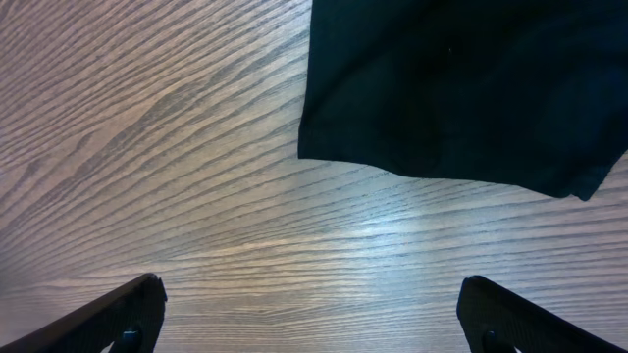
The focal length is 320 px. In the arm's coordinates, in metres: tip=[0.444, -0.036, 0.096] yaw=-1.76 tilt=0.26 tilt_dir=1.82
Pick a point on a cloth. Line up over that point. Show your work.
Cloth: at (467, 89)
Going straight down, the gripper lands at: (351, 156)
Gap right in the image ≈ 0.050 m
Gap up in the image ≈ 0.039 m
Image right, in the arm's axes = (cos(yaw), sin(yaw)) = (cos(-1.76), sin(-1.76)) = (-0.188, -0.982)
Image up, in the arm's axes = (-sin(yaw), cos(yaw)) = (0.982, -0.188)
Move = gap right × image right + gap up × image up = 0.050 × (-0.188, -0.982) + 0.039 × (0.982, -0.188) = (0.029, -0.056) m
New position = tip + move = (0.444, -0.036) + (0.029, -0.056) = (0.473, -0.092) m
Length of the move = √(0.029² + (-0.056)²) = 0.063 m
Lined up before the move (within 0.02 m)? 0.063 ≥ 0.02, so no
